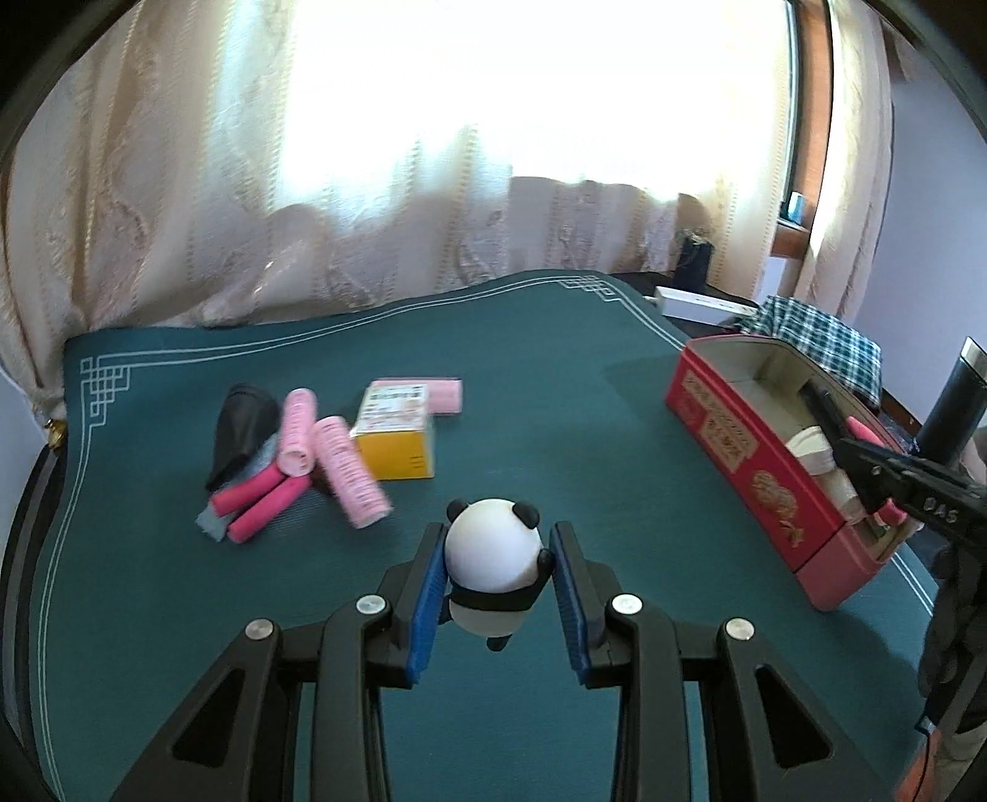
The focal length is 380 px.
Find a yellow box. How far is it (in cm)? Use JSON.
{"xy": [392, 432], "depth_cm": 22.3}
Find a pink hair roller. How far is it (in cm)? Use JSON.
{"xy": [355, 485], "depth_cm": 21.0}
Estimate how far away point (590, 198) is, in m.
0.474
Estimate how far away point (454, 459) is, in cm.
26.7
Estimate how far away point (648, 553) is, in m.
0.212
